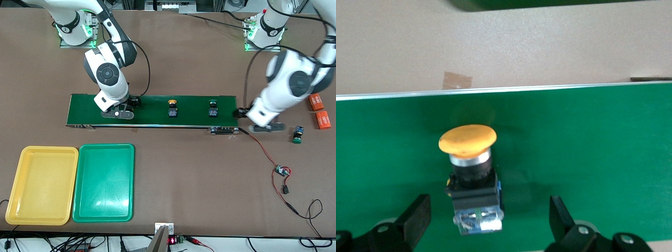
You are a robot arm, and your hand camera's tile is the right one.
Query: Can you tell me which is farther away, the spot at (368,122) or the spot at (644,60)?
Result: The spot at (644,60) lies farther out.
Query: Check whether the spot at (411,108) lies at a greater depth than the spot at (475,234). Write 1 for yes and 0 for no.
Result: 0
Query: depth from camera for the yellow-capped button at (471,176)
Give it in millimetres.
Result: The camera is 143 millimeters from the yellow-capped button at (471,176).
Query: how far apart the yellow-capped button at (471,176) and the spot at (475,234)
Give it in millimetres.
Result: Around 71 millimeters, point to point.
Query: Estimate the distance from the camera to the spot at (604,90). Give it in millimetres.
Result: That's 154 millimeters.
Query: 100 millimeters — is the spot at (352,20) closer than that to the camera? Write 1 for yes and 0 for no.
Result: 0
